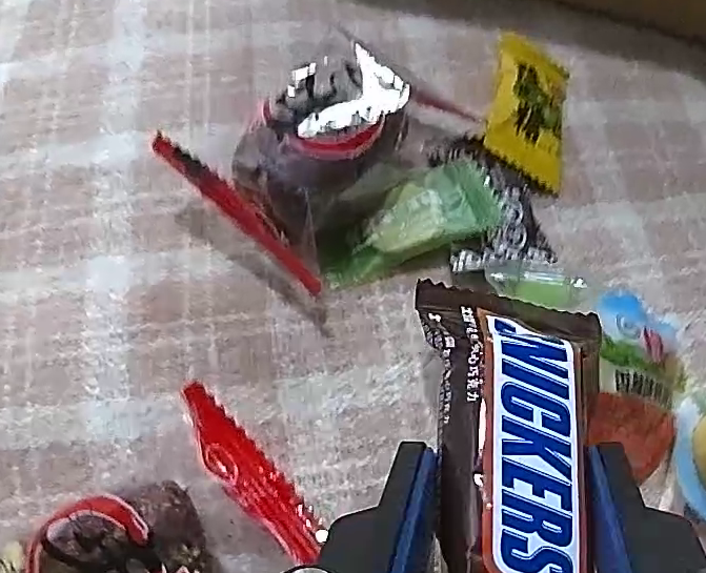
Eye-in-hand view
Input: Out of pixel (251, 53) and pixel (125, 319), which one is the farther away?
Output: Pixel (251, 53)
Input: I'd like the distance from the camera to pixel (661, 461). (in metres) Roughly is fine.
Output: About 0.14 m
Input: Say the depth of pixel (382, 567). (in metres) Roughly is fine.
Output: About 0.08 m
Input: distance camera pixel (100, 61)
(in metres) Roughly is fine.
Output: About 0.19 m
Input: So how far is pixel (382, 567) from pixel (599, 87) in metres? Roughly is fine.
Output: About 0.17 m
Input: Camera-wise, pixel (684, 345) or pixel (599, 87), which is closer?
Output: Pixel (684, 345)
